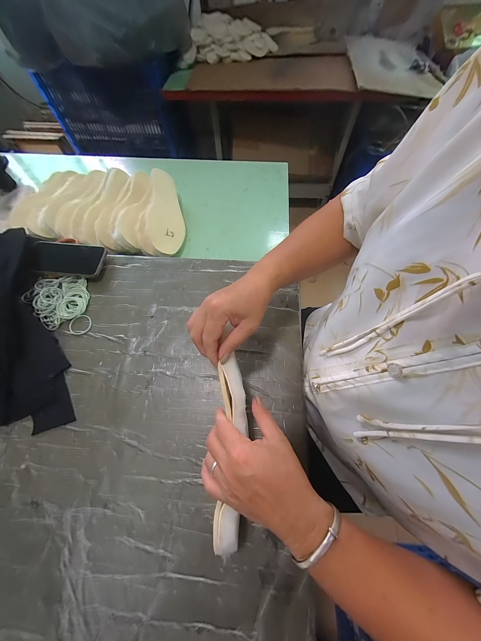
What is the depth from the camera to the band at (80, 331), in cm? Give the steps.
Edges: (68, 324), (92, 324)
Actual size across the line of sight ≈ 4.7 cm
Size in the image = 92 − 68 = 24 px
Focal length ≈ 220 px
Depth = focal length × actual size / size in the image = 220 × 4.7 / 24 = 43.1 cm
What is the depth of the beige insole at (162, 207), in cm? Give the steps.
Edges: (163, 170), (163, 255)
Actual size across the line of sight ≈ 21.6 cm
Size in the image = 255 − 170 = 85 px
Depth = focal length × actual size / size in the image = 220 × 21.6 / 85 = 55.9 cm
